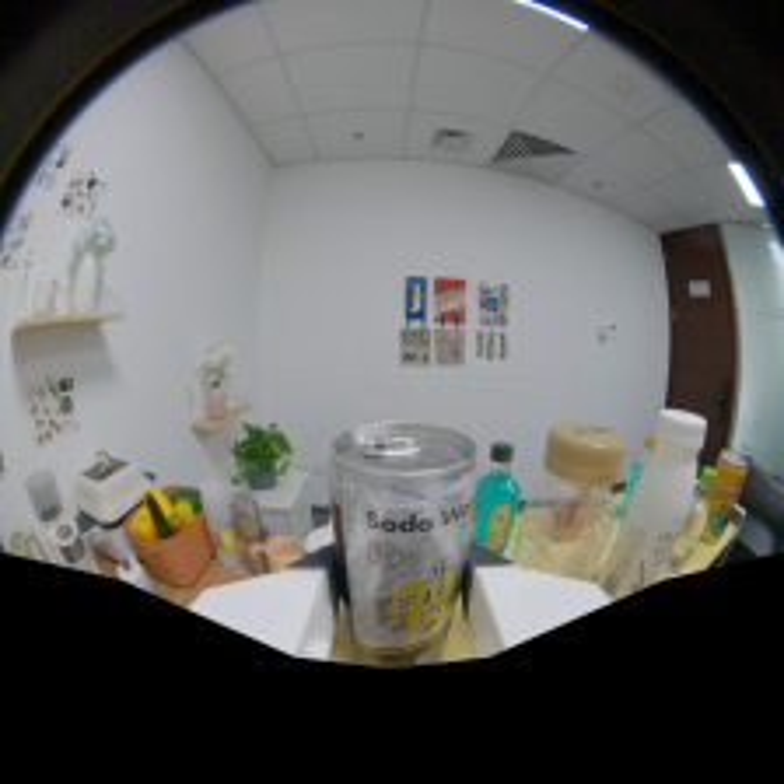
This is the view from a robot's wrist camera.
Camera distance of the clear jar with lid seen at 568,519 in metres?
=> That's 0.110m.
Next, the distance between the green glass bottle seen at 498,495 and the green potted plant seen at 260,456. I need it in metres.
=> Straight line: 1.211m.
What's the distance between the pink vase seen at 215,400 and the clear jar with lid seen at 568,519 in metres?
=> Around 1.347m, point to point.
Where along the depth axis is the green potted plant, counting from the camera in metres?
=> Approximately 1.221m.
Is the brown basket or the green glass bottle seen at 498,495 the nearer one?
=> The green glass bottle is closer to the camera.
